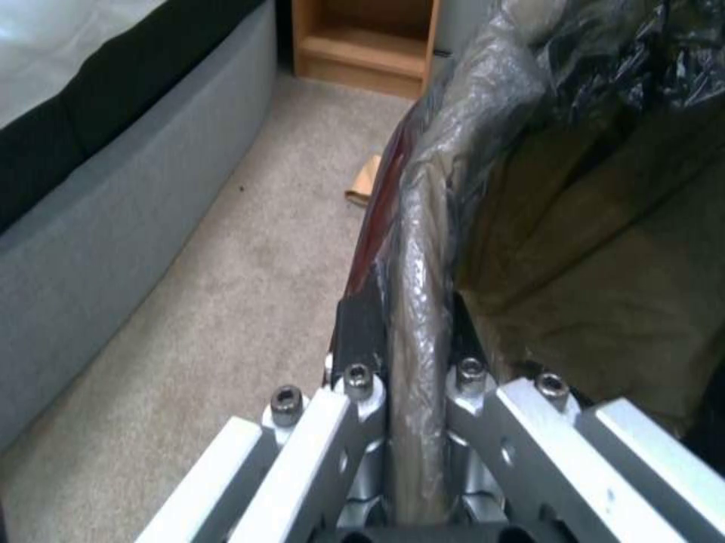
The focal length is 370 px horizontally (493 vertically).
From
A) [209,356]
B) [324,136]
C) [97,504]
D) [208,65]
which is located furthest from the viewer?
[324,136]

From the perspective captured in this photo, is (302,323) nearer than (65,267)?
No

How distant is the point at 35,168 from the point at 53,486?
0.921 ft

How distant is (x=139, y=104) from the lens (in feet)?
1.79

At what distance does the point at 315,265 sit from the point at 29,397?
1.347ft

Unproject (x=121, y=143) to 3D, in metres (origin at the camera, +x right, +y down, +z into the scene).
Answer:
(-0.338, -0.142, 0.520)

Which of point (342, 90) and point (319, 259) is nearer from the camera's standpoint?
point (319, 259)

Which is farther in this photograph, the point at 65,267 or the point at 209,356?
the point at 209,356

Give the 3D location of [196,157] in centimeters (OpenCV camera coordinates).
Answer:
(-29.4, -15.9, 66.0)

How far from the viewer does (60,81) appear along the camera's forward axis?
0.40 meters

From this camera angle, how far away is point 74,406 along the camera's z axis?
1.606 ft

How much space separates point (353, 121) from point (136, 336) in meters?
0.64

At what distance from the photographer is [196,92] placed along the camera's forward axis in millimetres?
633

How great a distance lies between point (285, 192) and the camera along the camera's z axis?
2.557 feet

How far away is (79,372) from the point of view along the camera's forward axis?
51.2 cm

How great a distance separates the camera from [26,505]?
1.385 ft

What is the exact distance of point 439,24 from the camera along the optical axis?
1197mm

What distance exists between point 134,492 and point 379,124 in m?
0.79

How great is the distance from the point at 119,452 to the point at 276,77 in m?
0.85

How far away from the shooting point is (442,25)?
1195 mm

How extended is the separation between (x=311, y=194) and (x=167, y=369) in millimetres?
382

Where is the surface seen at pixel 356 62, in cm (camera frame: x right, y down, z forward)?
(-1.3, -45.7, 104.8)

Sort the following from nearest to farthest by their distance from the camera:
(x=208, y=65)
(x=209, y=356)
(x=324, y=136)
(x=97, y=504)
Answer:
(x=97, y=504) → (x=209, y=356) → (x=208, y=65) → (x=324, y=136)
